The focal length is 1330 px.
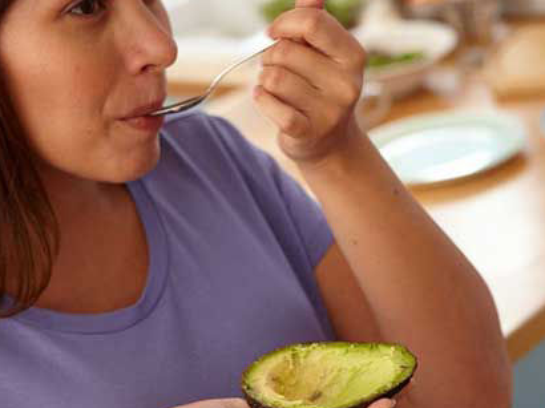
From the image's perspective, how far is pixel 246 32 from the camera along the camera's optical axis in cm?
362

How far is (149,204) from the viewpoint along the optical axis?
1.41m

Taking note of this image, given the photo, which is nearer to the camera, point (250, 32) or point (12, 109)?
point (12, 109)

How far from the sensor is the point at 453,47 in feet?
9.06

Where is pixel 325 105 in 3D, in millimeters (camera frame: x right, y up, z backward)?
(49, 93, -1258)

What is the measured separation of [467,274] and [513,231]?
0.63 m

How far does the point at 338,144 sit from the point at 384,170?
0.08 metres

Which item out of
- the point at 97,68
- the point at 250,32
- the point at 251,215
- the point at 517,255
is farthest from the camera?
the point at 250,32

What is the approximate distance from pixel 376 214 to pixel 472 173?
33.8 inches

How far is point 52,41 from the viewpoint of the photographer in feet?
3.98

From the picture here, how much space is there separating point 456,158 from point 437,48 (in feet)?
1.56

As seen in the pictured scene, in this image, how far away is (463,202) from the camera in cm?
215

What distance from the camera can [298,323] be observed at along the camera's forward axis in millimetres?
1368

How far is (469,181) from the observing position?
2.21 m

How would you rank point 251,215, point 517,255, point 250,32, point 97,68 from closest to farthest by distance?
point 97,68 < point 251,215 < point 517,255 < point 250,32

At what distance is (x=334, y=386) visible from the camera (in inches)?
47.1

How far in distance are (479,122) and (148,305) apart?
1.17 m

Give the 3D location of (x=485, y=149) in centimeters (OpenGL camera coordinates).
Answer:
(36, 9, -228)

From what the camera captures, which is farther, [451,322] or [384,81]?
[384,81]

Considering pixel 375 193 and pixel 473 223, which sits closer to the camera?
pixel 375 193

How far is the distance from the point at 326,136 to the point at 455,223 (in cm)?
82

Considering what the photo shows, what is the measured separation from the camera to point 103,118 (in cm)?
124

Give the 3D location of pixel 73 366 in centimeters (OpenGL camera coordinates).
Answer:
(-19, -15, -124)
